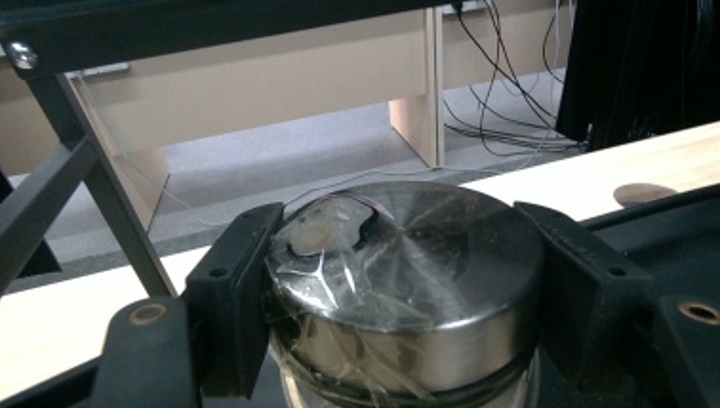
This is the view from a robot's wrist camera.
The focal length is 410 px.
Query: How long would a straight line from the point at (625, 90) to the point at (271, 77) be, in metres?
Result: 1.08 m.
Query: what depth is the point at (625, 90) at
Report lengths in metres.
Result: 1.18 m.
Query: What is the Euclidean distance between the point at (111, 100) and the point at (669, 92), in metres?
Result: 1.65 m.
